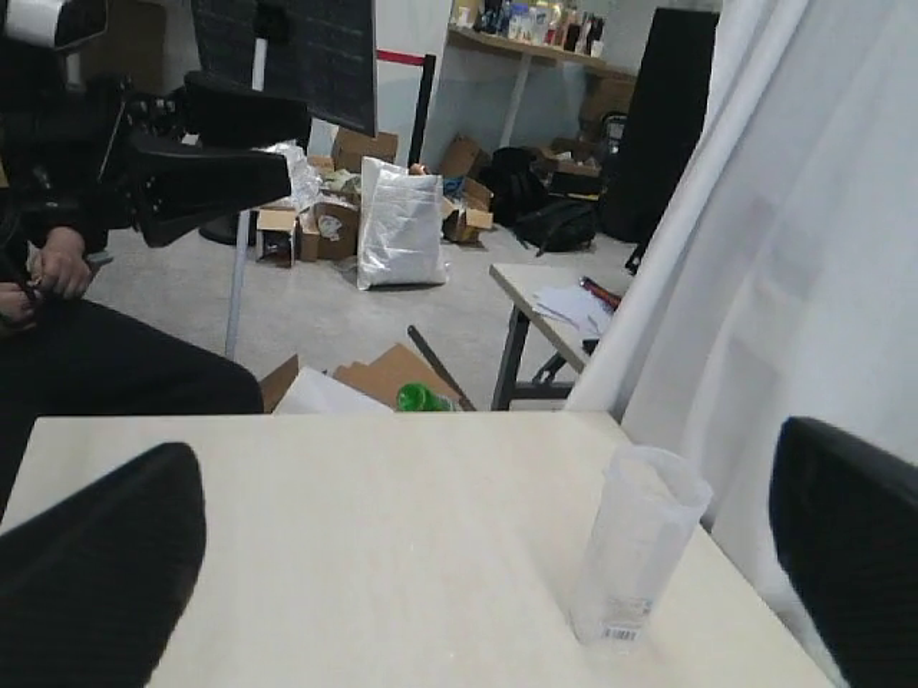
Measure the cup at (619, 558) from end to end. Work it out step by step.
Real size ≈ 18.6 cm
Opposite edges: (578, 638), (674, 454)
Size in pixels = √((674 − 578)² + (638 − 454)²) = 208 px
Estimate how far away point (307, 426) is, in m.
0.829
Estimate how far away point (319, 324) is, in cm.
285.1
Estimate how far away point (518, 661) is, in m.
0.600
